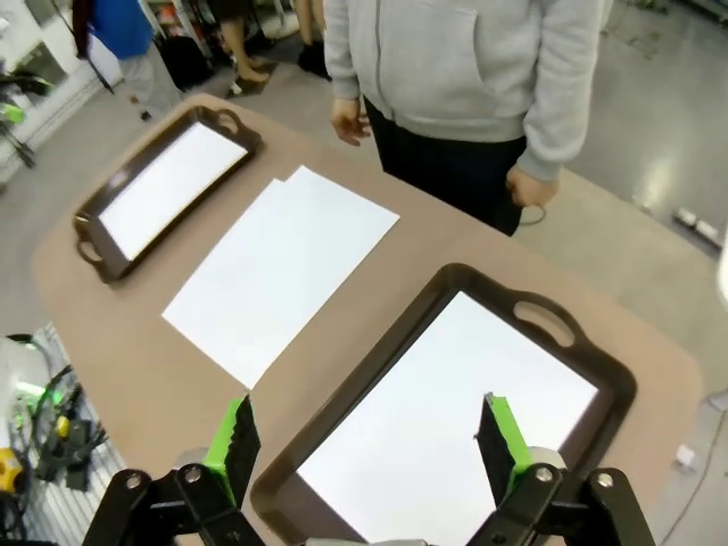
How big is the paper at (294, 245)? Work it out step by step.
Real span ≈ 32.5 cm
Endpoints: (203, 351), (344, 188)
Span in pixels = √((344 - 203)² + (351 - 188)²) = 216 px
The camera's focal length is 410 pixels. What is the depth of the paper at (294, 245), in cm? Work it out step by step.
Depth = focal length × real span / span in pixels = 410 × 32.5 / 216 = 61.7 cm
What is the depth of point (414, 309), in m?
0.49
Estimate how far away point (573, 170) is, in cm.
166.8
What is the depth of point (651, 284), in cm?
135.0
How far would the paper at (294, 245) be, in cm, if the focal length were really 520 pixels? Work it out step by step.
Depth = focal length × real span / span in pixels = 520 × 32.5 / 216 = 78.2 cm
